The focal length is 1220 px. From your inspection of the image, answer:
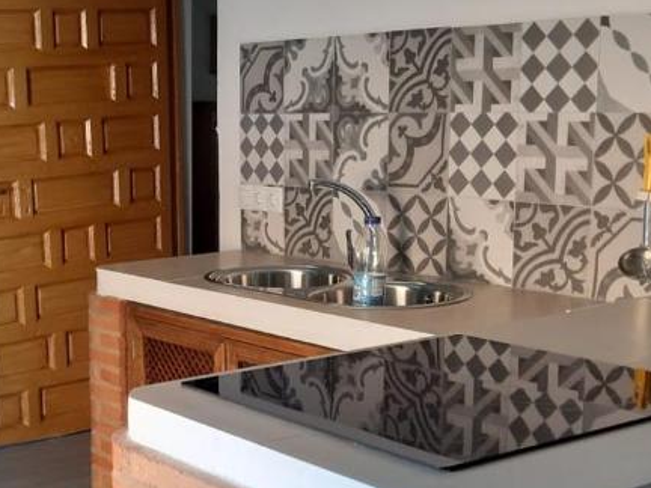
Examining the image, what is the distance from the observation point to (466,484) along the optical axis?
55.1 inches

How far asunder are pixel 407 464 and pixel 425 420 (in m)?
0.19

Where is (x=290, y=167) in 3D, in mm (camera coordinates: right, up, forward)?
(-113, 234, 3790)

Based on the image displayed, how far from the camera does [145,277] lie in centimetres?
332

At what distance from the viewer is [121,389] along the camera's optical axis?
135 inches

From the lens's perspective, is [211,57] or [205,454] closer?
[205,454]

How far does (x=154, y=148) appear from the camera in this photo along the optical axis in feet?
16.8

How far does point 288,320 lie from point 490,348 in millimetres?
842

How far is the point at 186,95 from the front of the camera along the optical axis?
17.9ft

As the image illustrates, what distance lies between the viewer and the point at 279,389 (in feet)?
5.89

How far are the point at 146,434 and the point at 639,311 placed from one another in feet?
3.79

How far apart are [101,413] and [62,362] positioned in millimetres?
1519

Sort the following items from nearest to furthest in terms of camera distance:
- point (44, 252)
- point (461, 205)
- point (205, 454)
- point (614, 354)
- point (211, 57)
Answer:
point (205, 454) → point (614, 354) → point (461, 205) → point (44, 252) → point (211, 57)

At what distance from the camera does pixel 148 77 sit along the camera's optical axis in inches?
200

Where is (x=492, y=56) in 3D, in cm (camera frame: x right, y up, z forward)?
(41, 47, 319)

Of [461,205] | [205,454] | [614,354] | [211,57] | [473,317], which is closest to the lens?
[205,454]

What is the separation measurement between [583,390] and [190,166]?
4.45 meters

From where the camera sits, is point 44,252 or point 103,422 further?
point 44,252

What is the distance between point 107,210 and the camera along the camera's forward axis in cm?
501

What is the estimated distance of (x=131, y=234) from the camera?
5.12 m

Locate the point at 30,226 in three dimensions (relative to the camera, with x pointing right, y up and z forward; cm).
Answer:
(-117, 7, 476)

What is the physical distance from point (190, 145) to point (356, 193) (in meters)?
3.00

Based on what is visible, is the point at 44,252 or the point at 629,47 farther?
the point at 44,252
